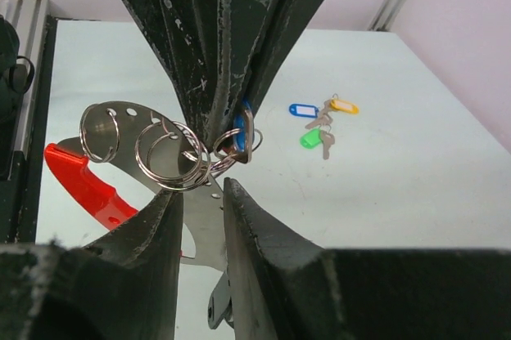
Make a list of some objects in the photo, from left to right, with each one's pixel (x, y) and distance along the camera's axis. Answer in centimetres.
- blue key tag: [304, 110]; 55.0 cm
- green key tag: [311, 139]; 51.1 cm
- silver key: [325, 119]; 54.6 cm
- silver key: [328, 140]; 51.7 cm
- yellow key tag: [339, 105]; 57.1 cm

